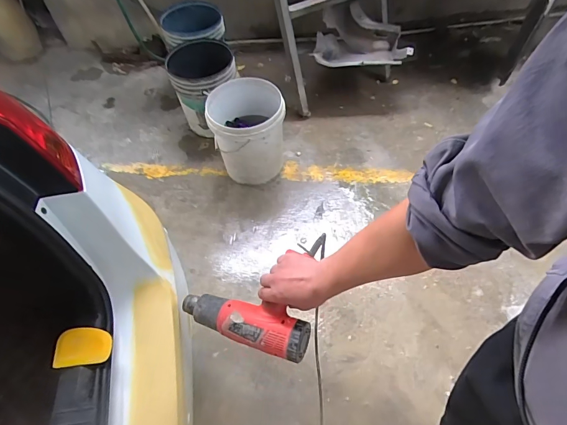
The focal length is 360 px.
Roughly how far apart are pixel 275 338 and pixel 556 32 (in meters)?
0.53

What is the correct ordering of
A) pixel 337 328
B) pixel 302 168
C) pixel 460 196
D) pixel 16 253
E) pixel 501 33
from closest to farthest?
pixel 460 196 → pixel 16 253 → pixel 337 328 → pixel 302 168 → pixel 501 33

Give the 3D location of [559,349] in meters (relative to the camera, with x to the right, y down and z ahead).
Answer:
(0.266, 0.132, 0.345)

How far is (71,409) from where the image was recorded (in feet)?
1.89

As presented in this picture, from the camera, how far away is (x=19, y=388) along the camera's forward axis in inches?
27.92

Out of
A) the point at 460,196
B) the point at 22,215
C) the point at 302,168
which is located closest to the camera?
the point at 460,196

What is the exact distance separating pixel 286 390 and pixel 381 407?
309 mm

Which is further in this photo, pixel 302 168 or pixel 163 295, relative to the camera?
pixel 302 168

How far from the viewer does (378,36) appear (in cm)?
192.8

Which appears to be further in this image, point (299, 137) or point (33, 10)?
point (33, 10)

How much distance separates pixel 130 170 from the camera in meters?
1.80

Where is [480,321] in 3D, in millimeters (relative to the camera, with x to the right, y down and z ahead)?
(701, 387, 1274)

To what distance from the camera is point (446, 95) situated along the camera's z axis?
202.4 centimetres

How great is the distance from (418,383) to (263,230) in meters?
0.81

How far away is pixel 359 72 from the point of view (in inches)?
74.33

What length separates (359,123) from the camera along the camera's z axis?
1889 millimetres

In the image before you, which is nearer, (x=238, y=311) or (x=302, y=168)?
(x=238, y=311)

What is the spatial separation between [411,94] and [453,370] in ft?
4.85

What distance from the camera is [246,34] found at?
94.82 inches

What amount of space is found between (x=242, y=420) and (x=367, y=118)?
4.947 ft

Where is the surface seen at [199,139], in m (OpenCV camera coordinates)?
(-0.442, -0.387, 1.899)

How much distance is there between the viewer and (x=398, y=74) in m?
2.04

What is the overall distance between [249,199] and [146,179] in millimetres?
539
